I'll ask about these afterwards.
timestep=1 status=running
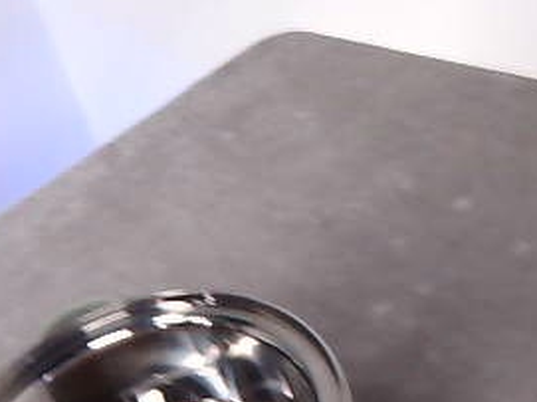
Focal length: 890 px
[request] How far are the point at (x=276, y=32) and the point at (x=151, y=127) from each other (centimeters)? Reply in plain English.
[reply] roughly 24.3 cm
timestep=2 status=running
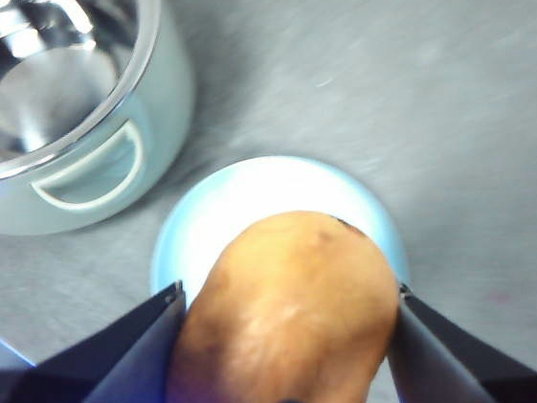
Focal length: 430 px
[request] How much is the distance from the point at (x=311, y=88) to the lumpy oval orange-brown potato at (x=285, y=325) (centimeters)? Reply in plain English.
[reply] About 35.8 cm, straight-line.
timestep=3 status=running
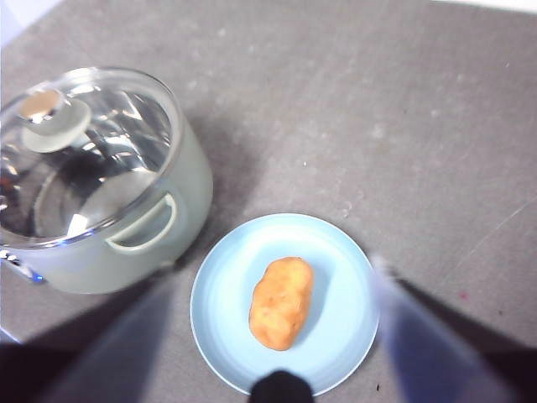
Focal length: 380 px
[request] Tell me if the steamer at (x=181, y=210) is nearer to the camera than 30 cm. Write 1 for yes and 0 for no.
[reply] 0
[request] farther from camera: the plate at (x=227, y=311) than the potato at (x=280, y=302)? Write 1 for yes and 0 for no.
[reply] 1
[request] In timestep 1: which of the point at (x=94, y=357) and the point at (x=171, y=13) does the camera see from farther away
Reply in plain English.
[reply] The point at (x=171, y=13) lies farther out.
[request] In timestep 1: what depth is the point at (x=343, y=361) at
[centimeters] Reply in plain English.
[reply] The depth is 66.4 cm.
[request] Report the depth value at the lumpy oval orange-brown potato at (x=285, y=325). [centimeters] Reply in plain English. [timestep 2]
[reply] 9.0 cm or so.
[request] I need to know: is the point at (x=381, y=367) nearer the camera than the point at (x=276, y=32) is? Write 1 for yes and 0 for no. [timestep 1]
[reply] 1
